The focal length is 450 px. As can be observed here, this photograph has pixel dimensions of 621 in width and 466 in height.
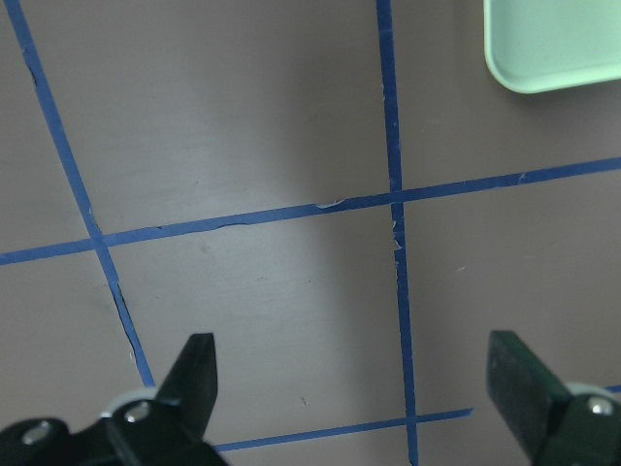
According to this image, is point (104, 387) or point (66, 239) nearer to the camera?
point (66, 239)

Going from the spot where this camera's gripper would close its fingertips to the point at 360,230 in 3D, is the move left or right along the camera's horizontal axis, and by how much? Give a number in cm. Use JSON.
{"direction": "right", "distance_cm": 2.3}

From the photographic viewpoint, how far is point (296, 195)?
1.164 feet

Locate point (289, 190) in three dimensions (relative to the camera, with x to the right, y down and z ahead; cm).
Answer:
(-2.2, -3.2, 35.3)

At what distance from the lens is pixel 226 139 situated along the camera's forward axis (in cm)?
33.5

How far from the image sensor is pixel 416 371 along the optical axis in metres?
0.43

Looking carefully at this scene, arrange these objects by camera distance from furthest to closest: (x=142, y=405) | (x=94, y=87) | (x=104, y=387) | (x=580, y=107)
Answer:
1. (x=104, y=387)
2. (x=580, y=107)
3. (x=94, y=87)
4. (x=142, y=405)

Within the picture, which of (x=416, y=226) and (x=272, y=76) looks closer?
(x=272, y=76)

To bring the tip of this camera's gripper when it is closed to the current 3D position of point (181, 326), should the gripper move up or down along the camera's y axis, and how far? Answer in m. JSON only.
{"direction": "down", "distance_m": 0.044}

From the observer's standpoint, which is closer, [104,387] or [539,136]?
[539,136]

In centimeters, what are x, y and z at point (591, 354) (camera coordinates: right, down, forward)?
(26.2, 11.8, 43.4)

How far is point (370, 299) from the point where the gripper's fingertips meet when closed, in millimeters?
239

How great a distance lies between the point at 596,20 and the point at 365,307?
275 mm

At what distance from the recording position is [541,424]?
0.11 meters

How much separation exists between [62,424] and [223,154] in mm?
263

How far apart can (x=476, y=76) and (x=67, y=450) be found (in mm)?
327

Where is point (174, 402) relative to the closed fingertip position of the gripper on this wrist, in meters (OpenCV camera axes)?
(-0.046, 0.002, -0.051)

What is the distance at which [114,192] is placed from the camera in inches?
13.63

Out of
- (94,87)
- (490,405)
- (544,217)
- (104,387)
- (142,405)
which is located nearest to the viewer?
(142,405)

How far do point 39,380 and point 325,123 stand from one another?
0.34 meters

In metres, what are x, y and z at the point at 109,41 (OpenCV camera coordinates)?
(-0.141, -0.128, 0.305)

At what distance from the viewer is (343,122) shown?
335 mm

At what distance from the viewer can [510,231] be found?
1.239ft

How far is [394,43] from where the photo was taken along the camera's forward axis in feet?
1.03

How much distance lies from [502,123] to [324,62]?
14.1 cm

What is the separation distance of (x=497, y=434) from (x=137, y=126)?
17.66 inches

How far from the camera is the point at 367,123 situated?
336 mm
